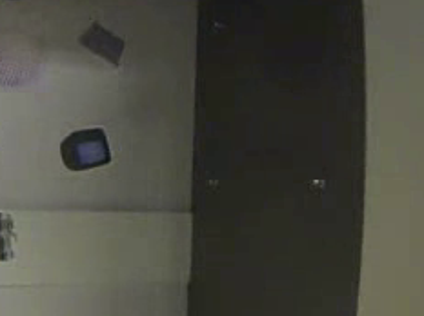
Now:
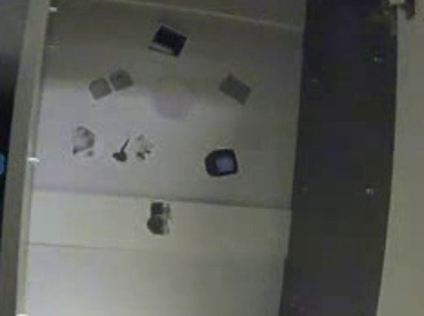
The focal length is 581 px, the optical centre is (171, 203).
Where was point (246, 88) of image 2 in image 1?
[118, 40]
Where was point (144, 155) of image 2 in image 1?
out of view
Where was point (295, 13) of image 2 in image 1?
out of view
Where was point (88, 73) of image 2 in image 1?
out of view
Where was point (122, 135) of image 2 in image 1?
out of view
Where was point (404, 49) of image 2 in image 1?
out of view
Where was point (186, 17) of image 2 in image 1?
out of view
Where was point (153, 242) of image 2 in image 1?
out of view
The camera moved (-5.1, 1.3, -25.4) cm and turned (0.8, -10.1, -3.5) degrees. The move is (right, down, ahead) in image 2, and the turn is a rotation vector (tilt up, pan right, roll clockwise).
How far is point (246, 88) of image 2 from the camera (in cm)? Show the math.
Match in image 1: (118, 40)
Lens distortion: too large to triangulate
Estimated depth ~ 79.6 cm
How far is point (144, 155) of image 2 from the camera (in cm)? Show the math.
Match in image 1: out of view, so can't triangulate
Estimated depth ~ 76.6 cm
